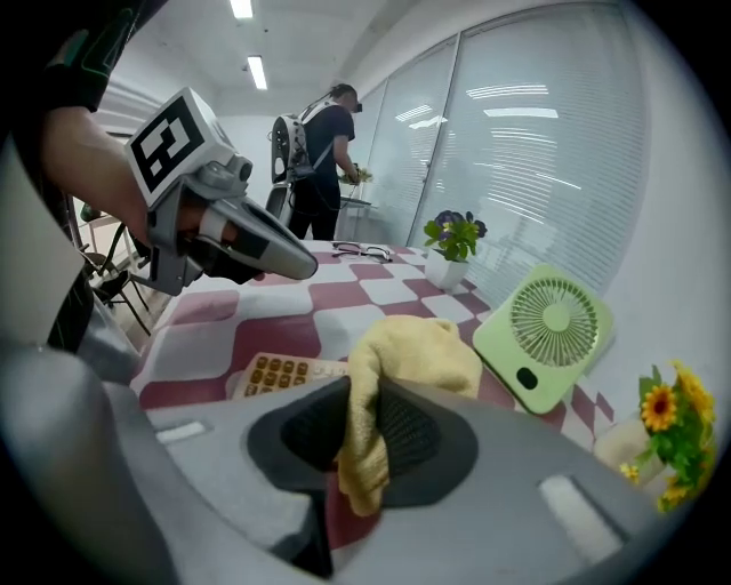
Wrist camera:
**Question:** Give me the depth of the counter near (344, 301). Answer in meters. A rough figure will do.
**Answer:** 0.23m

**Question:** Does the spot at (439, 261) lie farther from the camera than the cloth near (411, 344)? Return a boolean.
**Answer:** True

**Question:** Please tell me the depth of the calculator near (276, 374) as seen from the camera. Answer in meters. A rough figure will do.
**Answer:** 0.13m

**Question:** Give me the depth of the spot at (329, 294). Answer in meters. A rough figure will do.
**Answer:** 0.24m

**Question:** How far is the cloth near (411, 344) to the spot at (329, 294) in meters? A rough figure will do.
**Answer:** 0.15m

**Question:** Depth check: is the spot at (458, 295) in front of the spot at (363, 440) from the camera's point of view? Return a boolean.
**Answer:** False

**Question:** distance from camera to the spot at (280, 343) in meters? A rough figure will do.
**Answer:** 0.15m

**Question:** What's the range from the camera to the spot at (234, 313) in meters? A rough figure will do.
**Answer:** 0.17m

